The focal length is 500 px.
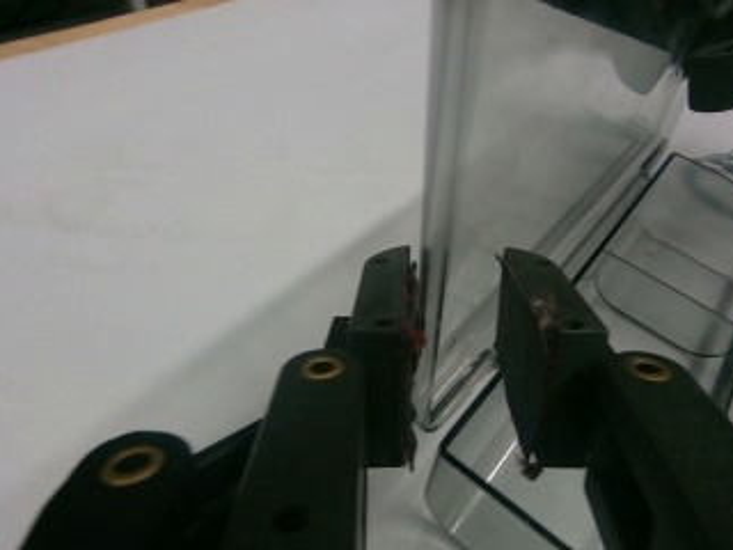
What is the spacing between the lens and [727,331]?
0.587ft

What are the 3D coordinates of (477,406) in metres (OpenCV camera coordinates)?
(0.027, 0.032, 0.119)

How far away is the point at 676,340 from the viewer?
192mm

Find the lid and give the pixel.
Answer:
(544, 138)

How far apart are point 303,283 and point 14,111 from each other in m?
0.196

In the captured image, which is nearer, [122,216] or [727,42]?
[727,42]

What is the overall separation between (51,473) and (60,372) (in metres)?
0.035

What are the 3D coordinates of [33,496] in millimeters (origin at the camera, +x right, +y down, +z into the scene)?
(-95, 63, 150)

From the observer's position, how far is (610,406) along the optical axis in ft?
0.199

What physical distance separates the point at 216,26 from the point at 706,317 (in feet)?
1.175

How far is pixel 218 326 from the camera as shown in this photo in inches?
7.55

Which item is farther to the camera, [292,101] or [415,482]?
[292,101]

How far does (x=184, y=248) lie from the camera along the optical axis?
0.713 feet

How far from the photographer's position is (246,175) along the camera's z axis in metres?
0.253

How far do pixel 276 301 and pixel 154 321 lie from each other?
0.044m

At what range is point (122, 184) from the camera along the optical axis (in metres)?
0.243

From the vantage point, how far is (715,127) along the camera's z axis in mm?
319

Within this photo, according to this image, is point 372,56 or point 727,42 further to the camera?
point 372,56
